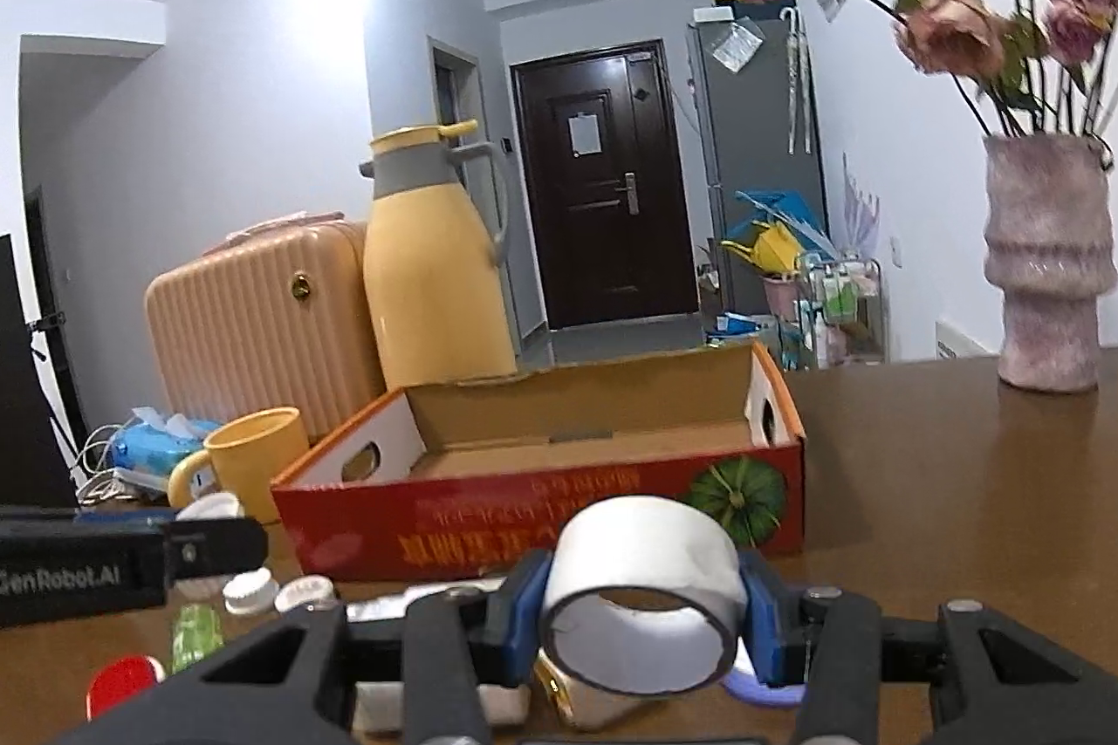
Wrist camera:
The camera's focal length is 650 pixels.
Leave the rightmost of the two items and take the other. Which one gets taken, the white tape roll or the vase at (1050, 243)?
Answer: the white tape roll
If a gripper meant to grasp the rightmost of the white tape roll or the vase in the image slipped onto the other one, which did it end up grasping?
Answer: the white tape roll
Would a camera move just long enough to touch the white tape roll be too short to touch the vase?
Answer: yes
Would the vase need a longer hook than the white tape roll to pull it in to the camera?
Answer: yes
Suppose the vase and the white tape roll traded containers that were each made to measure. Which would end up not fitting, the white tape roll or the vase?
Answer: the vase
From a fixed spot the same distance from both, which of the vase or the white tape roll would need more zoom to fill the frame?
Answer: the white tape roll
